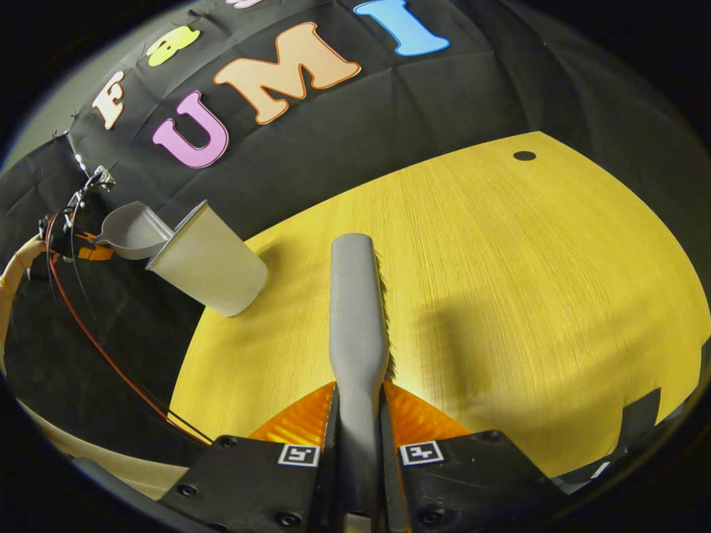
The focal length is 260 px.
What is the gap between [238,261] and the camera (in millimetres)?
472

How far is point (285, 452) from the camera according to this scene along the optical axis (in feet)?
0.205

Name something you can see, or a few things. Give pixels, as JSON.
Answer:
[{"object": "grey small broom", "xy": [356, 301]}]

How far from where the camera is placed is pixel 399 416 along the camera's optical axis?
9.3 cm

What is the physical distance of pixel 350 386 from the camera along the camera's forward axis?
0.109 m

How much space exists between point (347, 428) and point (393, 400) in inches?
1.15

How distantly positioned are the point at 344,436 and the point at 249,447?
0.043m

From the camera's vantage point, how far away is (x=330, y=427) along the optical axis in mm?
86

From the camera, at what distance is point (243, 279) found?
0.485 m

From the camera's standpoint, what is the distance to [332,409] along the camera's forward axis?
0.101 meters

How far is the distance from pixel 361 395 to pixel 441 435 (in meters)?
0.044

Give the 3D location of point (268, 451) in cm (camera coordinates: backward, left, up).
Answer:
(-6.2, 3.1, -7.3)

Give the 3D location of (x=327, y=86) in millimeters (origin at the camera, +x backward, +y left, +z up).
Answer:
(-501, 73, 543)

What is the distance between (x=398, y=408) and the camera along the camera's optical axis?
3.96 inches
